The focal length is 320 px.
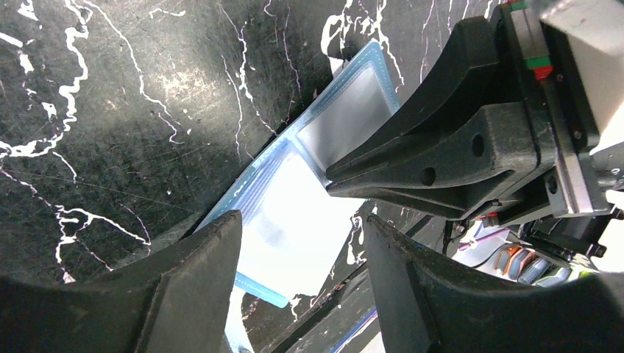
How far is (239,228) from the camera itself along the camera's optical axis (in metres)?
0.146

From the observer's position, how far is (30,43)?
0.096m

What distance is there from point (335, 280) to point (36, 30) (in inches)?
9.94

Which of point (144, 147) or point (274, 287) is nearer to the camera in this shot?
point (144, 147)

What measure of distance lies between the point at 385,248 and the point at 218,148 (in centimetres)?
9.1

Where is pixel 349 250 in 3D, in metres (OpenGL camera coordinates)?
(0.037, -0.061, -0.274)

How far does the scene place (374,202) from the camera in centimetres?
27.2

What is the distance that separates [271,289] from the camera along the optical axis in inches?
8.07

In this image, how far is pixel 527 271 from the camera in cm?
69.4

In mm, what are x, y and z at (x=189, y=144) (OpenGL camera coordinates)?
(-52, 16, -142)

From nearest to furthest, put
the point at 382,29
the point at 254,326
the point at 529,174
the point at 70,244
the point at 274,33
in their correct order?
1. the point at 529,174
2. the point at 70,244
3. the point at 274,33
4. the point at 382,29
5. the point at 254,326

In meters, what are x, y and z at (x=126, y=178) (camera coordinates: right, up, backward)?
(-0.074, 0.001, -0.130)

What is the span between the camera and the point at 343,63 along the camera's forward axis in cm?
18.5

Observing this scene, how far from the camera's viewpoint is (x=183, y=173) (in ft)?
0.478

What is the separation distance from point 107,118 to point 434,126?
13.5cm

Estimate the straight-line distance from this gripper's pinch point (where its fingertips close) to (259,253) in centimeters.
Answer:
5.1

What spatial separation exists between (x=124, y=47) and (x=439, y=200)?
152 mm

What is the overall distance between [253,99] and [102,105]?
2.53 inches

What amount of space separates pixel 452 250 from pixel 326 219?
34.8cm

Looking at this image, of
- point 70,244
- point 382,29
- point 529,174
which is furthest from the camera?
point 382,29

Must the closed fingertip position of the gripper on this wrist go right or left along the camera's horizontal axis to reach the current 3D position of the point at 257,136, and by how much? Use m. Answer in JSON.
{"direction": "left", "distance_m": 0.023}

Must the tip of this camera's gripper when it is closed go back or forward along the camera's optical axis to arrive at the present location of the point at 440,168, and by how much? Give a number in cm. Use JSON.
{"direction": "back", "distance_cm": 2.2}

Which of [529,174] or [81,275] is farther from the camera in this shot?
[81,275]

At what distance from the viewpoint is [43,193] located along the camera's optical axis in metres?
0.112

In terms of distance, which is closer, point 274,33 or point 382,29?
point 274,33

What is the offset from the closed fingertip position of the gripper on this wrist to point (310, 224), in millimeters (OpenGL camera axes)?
(5, -11, -52)

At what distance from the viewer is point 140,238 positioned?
0.144 m
